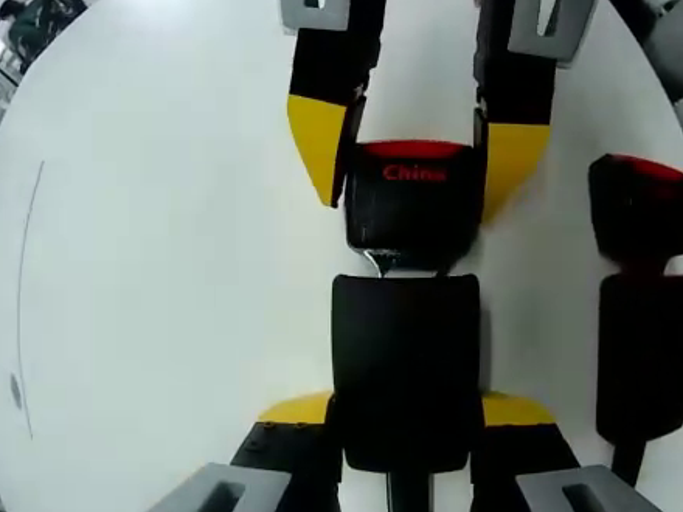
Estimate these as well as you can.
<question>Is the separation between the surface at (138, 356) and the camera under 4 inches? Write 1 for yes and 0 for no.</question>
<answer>0</answer>
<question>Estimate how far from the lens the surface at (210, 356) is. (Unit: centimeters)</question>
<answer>14.6 centimeters</answer>
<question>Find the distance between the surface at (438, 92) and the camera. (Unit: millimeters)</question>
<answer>146 millimeters</answer>
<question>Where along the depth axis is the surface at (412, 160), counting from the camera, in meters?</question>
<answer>0.111 meters</answer>
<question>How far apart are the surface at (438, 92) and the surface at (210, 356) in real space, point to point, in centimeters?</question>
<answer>17.3 centimeters</answer>
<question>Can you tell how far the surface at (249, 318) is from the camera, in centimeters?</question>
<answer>14.5 centimeters</answer>
